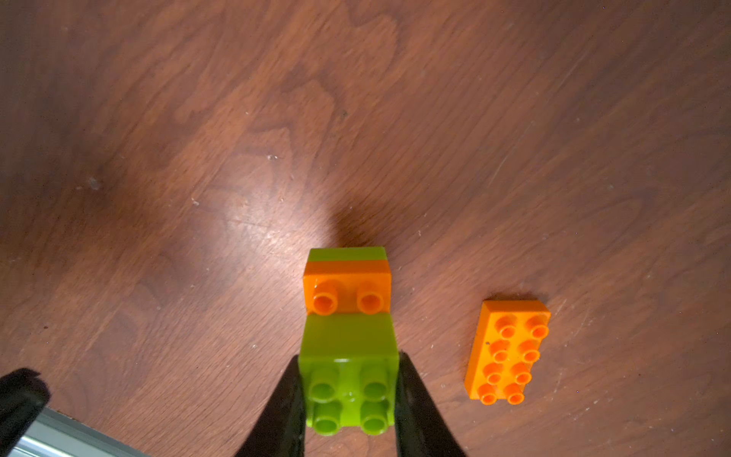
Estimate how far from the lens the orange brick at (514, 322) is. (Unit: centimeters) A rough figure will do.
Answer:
13 cm
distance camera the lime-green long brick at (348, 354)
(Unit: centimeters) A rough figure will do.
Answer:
8 cm
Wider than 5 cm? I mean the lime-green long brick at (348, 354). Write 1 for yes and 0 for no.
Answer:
0
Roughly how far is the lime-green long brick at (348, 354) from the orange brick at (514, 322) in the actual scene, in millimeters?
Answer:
98 mm
